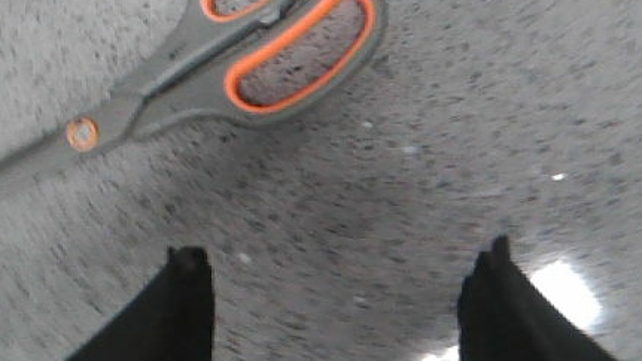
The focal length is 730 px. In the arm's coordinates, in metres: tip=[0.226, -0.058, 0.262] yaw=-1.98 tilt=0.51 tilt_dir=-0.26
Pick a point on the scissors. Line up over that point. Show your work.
Scissors: pixel (189, 81)
Going straight down, the gripper lands at: (364, 247)
Offset right in the image: about -0.065 m
Offset up in the image: about 0.058 m
Image right, in the arm's axes = (cos(yaw), sin(yaw)) = (cos(-1.98), sin(-1.98)) = (-0.398, -0.917)
Image up, in the arm's axes = (-sin(yaw), cos(yaw)) = (0.917, -0.398)
Move = offset right * image right + offset up * image up = -0.065 * (-0.398, -0.917) + 0.058 * (0.917, -0.398) = (0.079, 0.037) m
Goal = tip + move = (0.226, -0.058) + (0.079, 0.037) = (0.305, -0.021) m
Distance to move = sqrt(0.079^2 + 0.037^2) = 0.087 m
Lined up to begin with (within 0.02 m)? 0.087 >= 0.02, so no
